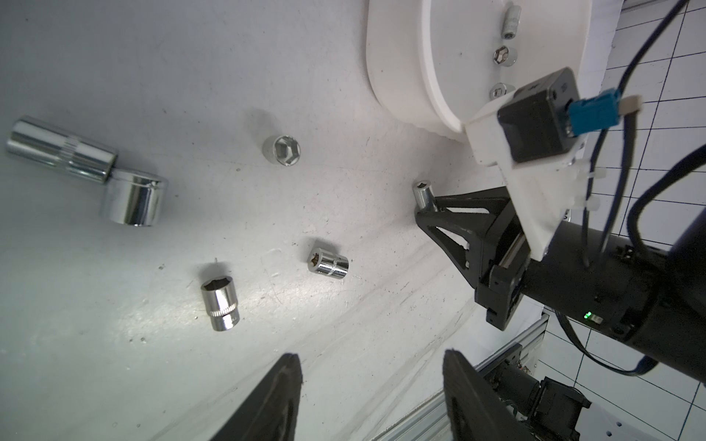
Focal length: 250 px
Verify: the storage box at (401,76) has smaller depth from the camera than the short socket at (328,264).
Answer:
Yes.
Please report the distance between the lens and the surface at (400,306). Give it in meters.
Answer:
0.266 m.
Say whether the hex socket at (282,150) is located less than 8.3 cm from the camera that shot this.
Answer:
No.
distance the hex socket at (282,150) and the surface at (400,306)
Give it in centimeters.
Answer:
19.9 cm.
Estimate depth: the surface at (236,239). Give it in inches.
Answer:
5.8 in.
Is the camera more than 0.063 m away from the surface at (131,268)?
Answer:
Yes.
